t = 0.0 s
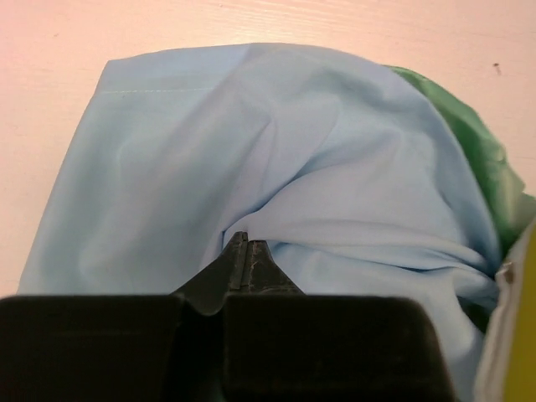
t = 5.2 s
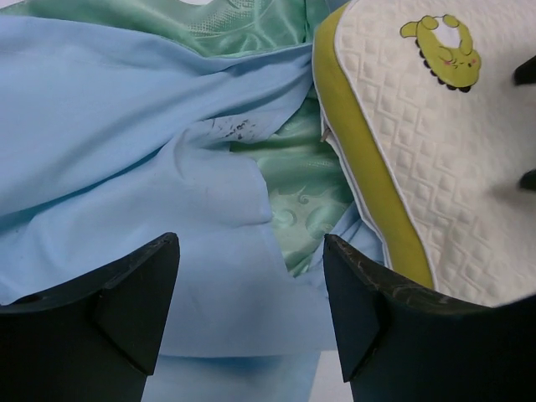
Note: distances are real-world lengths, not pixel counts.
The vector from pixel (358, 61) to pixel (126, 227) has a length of 200 millimeters.
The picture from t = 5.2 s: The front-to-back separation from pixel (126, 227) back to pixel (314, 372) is 47 millimeters.
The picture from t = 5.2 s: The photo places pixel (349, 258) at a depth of 110 millimeters.
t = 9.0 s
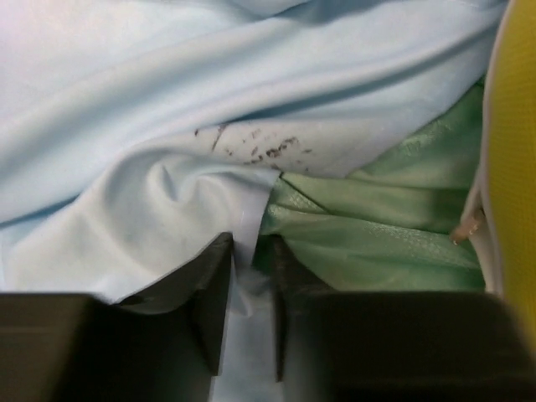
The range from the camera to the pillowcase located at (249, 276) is 149 millimeters.
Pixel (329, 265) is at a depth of 145 millimeters.
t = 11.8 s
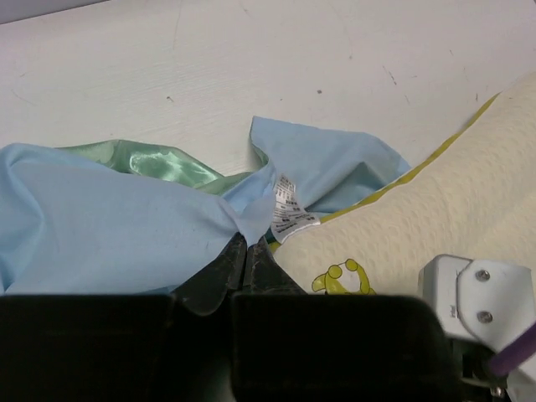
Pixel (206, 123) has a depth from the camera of 440 millimeters.
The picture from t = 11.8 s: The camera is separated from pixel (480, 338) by 146 millimeters.
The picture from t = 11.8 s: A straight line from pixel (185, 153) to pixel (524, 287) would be 364 millimeters long.
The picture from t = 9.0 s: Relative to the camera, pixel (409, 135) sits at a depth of 130 millimeters.
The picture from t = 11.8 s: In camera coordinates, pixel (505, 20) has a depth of 507 millimeters.
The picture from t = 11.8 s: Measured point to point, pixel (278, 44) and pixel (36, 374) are 506 millimeters apart.
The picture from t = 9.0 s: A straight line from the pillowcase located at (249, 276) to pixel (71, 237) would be 87 millimeters long.
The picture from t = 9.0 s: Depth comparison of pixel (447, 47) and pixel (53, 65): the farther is pixel (53, 65).
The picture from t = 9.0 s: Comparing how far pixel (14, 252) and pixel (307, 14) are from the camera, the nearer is pixel (307, 14).
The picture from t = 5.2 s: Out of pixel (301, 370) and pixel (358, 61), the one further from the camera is pixel (301, 370).
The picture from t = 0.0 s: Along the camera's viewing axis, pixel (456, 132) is 235 millimeters out.
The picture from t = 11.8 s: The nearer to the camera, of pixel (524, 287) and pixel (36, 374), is pixel (36, 374).
